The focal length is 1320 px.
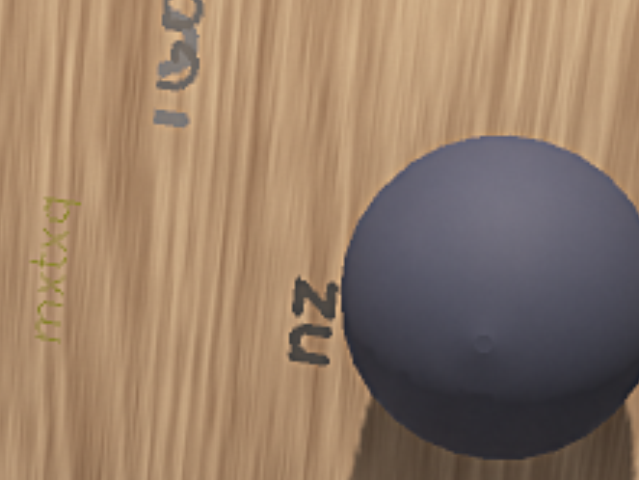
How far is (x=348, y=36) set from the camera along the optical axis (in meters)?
0.302

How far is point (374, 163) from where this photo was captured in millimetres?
308

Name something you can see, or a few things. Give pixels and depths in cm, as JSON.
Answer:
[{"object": "ball", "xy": [501, 296], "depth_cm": 24.0}]

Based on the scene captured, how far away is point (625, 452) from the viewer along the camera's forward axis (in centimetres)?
30.9

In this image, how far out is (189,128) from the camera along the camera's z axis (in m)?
0.316

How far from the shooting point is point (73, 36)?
318 mm
